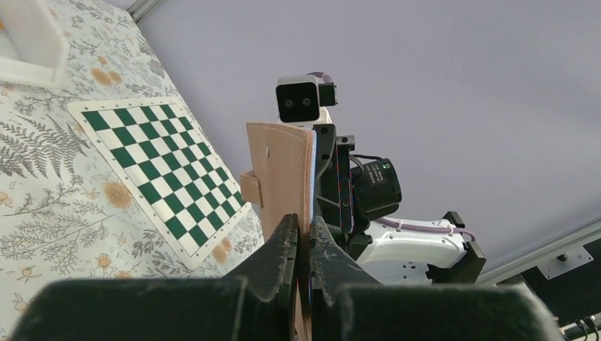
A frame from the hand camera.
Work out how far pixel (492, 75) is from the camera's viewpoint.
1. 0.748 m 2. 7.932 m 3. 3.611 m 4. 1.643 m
1
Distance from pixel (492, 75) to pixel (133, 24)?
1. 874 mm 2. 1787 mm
1
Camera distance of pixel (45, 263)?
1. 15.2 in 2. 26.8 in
1
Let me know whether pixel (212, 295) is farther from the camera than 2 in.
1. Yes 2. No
2
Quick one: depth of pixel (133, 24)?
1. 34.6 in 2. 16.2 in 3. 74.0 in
1
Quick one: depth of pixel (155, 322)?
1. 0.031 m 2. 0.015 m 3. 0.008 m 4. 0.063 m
1
